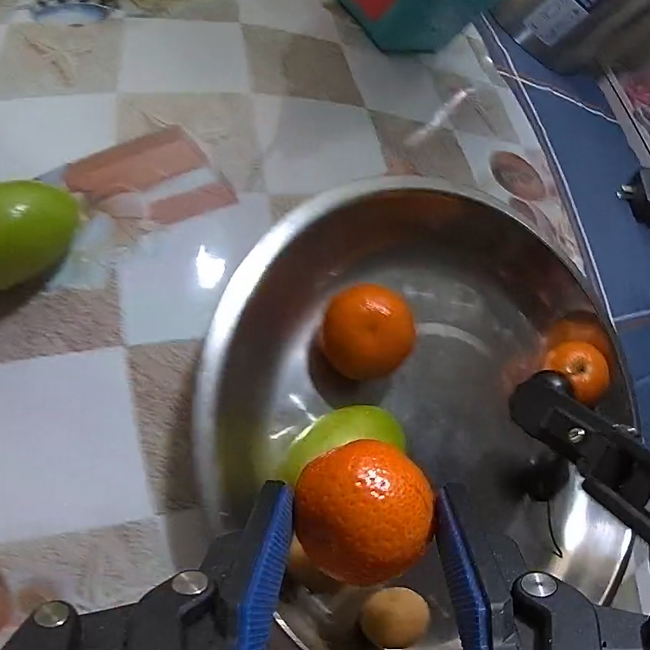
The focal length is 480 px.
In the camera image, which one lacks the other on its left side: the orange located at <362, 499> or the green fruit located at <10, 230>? the green fruit
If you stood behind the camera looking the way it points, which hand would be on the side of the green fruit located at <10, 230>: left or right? left
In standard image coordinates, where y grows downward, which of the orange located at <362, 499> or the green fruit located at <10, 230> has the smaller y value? the green fruit
